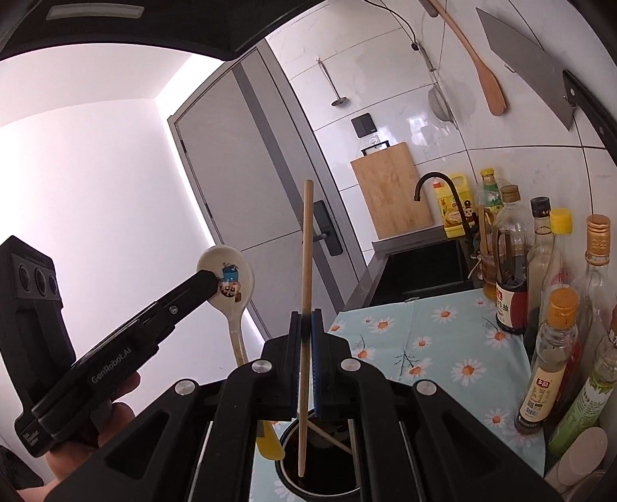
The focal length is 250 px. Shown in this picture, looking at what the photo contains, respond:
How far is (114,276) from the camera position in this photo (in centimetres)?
101.6

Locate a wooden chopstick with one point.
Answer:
[305,272]

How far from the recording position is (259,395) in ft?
0.22

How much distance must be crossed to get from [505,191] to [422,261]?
2.211 feet

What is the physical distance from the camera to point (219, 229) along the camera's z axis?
1541 mm

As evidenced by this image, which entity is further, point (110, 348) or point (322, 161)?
point (322, 161)

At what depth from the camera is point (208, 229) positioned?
5.167 ft

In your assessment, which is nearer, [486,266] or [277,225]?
[486,266]

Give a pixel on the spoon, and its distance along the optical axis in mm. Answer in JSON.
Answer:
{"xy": [228, 284], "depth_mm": 161}

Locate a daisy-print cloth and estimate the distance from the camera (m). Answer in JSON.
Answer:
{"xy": [434, 352], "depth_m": 0.395}

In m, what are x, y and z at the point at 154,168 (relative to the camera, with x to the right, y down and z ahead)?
(-1.013, -0.556, 1.324)

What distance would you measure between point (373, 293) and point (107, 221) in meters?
1.39

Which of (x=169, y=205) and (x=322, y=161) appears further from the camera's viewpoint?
(x=169, y=205)

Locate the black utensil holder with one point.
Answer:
(320, 478)

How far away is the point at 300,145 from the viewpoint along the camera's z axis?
3.599 feet

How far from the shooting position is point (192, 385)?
64 mm

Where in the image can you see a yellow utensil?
[269,442]

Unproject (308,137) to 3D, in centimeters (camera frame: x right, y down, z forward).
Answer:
(0.1, -53.2, 106.0)

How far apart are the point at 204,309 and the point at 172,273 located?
12.38 inches

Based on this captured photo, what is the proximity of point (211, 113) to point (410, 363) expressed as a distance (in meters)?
1.55

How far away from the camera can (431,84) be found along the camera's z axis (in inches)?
28.44

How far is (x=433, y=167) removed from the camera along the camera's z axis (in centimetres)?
86.8
